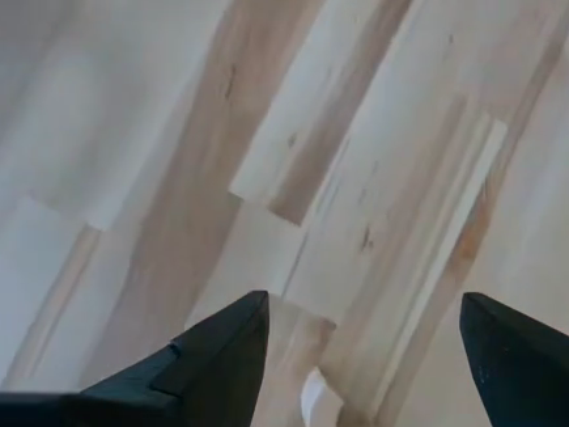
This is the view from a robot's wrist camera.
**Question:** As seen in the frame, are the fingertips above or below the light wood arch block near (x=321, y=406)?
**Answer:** In the frame, the fingertips are above the light wood arch block near (x=321, y=406).

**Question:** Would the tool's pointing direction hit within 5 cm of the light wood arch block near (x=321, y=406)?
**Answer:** No

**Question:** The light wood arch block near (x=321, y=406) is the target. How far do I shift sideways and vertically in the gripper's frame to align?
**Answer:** Move the gripper 1.7 cm left and 9.7 cm down.

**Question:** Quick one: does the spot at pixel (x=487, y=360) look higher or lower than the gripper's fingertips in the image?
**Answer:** The spot at pixel (x=487, y=360) is lower in the image.

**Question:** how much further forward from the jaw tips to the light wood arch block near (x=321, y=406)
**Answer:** It's 7.7 cm.

